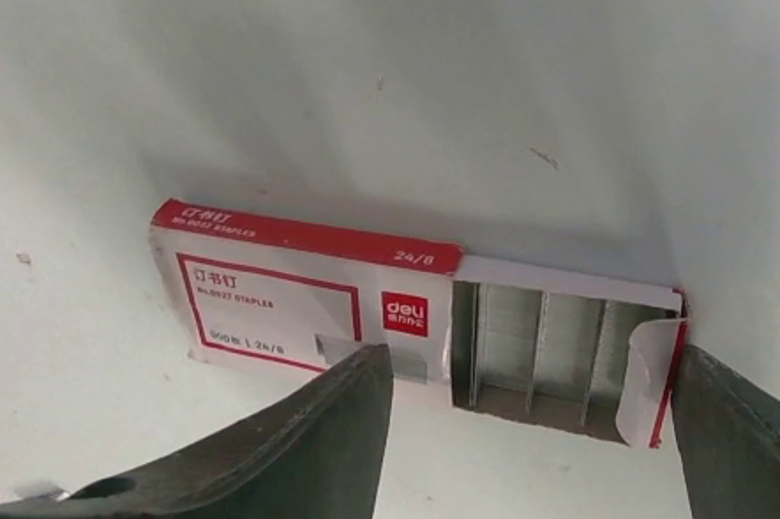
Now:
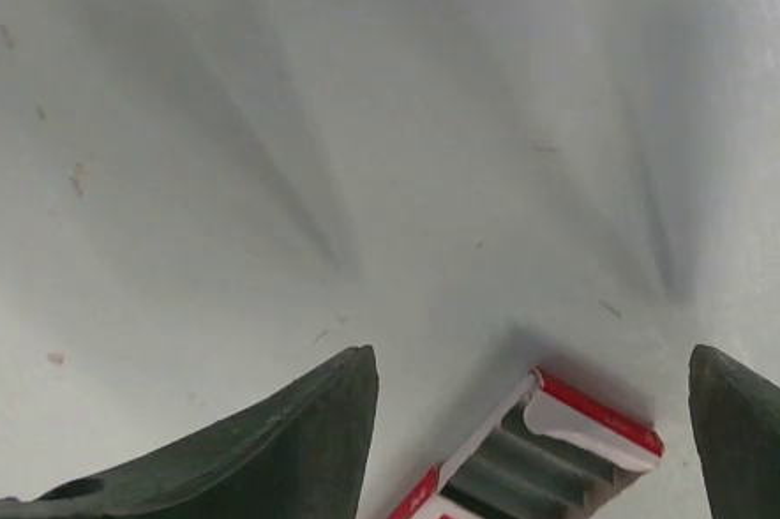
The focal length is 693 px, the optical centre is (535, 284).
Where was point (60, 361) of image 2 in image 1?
[29, 261]
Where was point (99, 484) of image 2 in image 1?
on the gripper
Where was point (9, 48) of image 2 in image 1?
out of view
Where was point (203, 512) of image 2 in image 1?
on the gripper
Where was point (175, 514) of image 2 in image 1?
on the gripper
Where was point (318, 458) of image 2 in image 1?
on the gripper
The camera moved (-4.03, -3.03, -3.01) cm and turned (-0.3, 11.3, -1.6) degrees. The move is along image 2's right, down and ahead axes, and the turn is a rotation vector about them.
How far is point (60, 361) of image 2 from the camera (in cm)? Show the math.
Match in image 1: (29, 261)
Lens distortion: too large to triangulate
Depth by eye ≈ 17.5 cm
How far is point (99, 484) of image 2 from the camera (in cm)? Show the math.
Match in image 1: it moves with the camera, so can't triangulate
Depth by eye ≈ 7.8 cm
